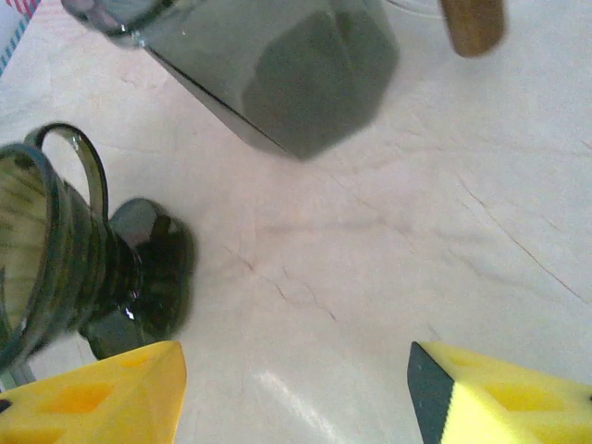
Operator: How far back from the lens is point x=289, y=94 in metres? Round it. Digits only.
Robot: 0.14
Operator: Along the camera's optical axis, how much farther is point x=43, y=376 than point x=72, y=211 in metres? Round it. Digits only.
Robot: 0.10
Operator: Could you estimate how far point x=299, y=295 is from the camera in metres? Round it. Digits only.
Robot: 0.17
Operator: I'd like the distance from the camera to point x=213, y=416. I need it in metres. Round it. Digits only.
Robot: 0.18
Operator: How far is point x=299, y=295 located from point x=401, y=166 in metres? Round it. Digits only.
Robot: 0.07
